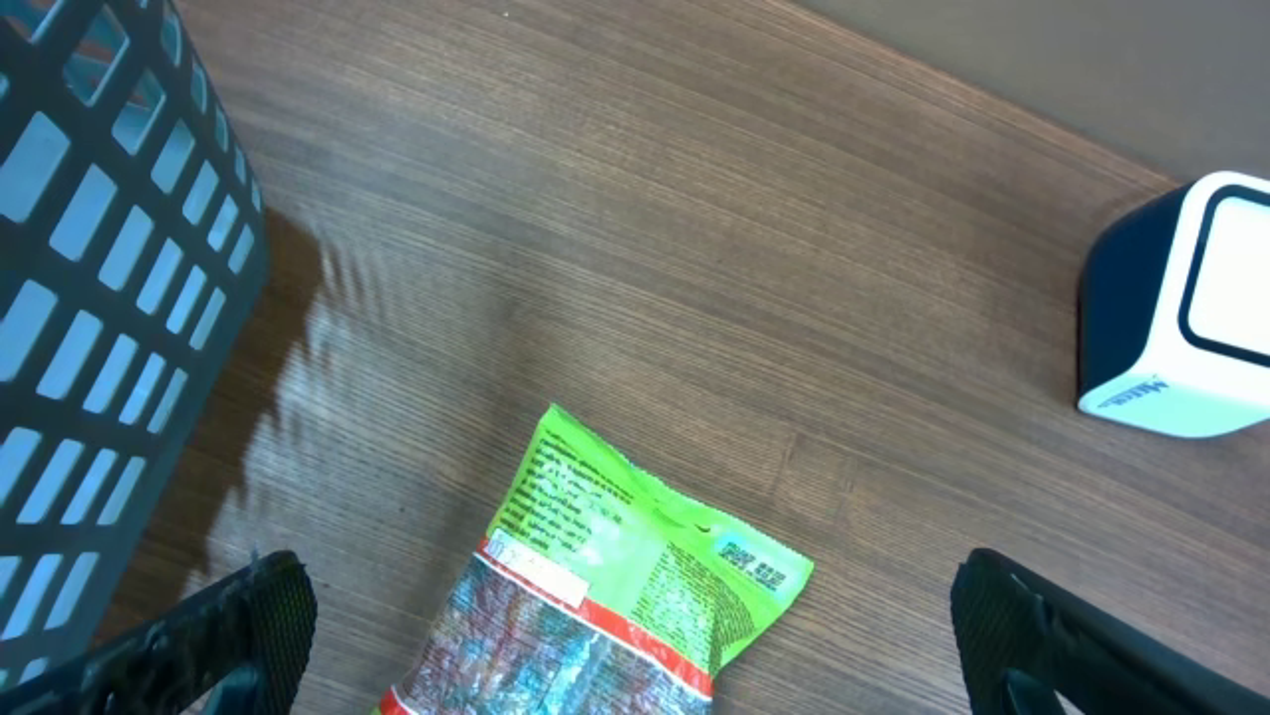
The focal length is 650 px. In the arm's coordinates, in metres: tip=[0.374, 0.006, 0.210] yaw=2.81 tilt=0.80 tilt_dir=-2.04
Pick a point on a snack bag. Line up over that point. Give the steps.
Snack bag: at (624, 586)
Where the gripper would land: (567, 583)
Error right in the picture ≈ 0.023 m
Error up in the picture ≈ 0.000 m
Picture right, in the arm's axes = (cos(yaw), sin(yaw)) = (cos(2.81), sin(2.81)) = (-0.946, 0.326)
Picture up, in the arm's axes = (-sin(yaw), cos(yaw)) = (-0.326, -0.946)
Move = error right * picture right + error up * picture up = 0.023 * (-0.946, 0.326) + 0.000 * (-0.326, -0.946) = (-0.022, 0.007) m
Target = tip + move = (0.374, 0.006) + (-0.022, 0.007) = (0.352, 0.013) m
Length of the move = sqrt((-0.022)^2 + 0.007^2) = 0.023 m
Lined up before the move (within 0.02 m)? 0.023 >= 0.02, so no
